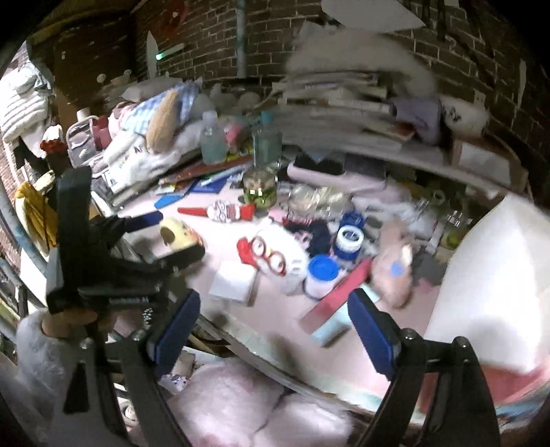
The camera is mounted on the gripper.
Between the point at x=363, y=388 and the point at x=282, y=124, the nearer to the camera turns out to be the point at x=363, y=388.
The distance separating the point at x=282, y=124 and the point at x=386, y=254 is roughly 319 millimetres.
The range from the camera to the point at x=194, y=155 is 397 millimetres.
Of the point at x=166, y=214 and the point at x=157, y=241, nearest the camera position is the point at x=157, y=241.
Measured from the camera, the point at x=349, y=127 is 315 millimetres away.
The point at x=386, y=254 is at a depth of 199 millimetres.
